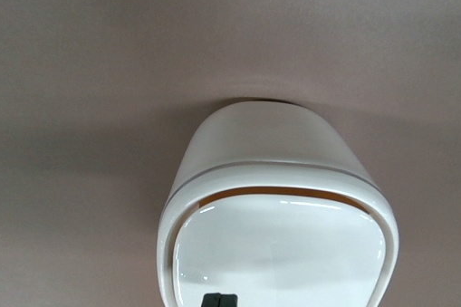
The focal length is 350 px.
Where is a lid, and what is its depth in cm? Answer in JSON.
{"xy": [300, 258], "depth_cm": 18.2}
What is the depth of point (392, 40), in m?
0.255
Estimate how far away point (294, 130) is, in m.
0.213
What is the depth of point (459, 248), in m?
0.358
